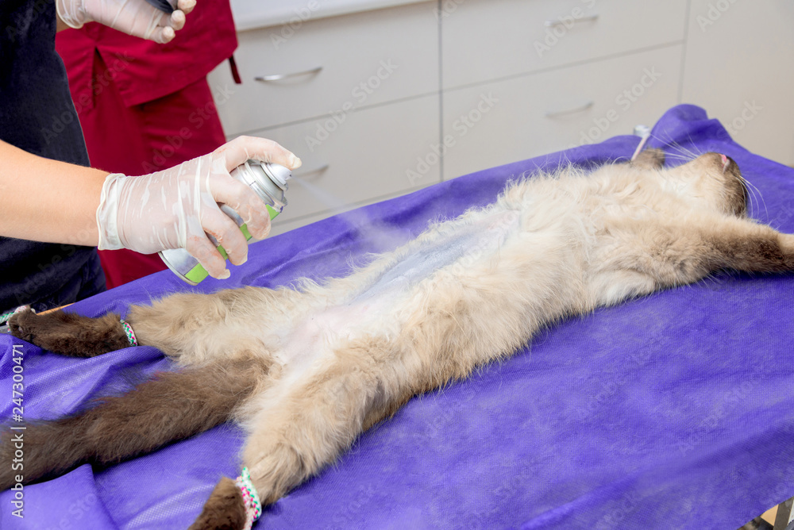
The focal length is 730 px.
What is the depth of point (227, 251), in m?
0.648
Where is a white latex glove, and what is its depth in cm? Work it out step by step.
Pixel: (190, 206)
Edges: (100, 230), (298, 167)
Apparent span = √((298 − 100)² + (230 − 167)²) = 208 px
Actual span ≈ 18.0 cm
Depth = focal length × actual span / apparent span = 730 × 18.0 / 208 = 63.2 cm
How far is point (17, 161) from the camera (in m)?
0.595
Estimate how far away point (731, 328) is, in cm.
74.4
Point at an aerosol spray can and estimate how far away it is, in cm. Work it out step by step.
Pixel: (263, 189)
Edges: (177, 274), (283, 167)
Apparent span = √((283 − 177)² + (274 − 167)²) = 151 px
Actual span ≈ 13.1 cm
Depth = focal length × actual span / apparent span = 730 × 13.1 / 151 = 63.3 cm
